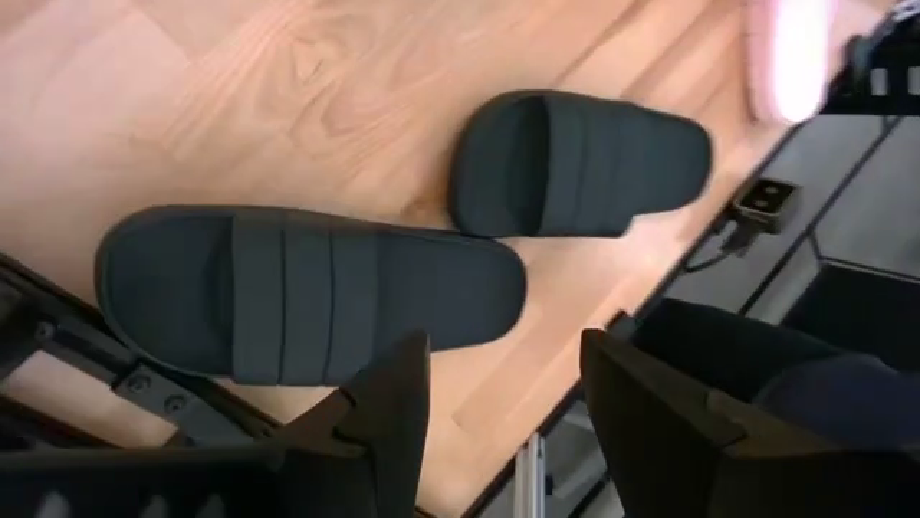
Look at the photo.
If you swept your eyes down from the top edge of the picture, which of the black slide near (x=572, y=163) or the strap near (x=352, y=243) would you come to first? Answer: the black slide
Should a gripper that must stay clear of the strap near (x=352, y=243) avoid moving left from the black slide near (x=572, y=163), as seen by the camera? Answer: yes
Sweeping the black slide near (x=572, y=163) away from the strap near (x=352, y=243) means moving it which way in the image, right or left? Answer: right
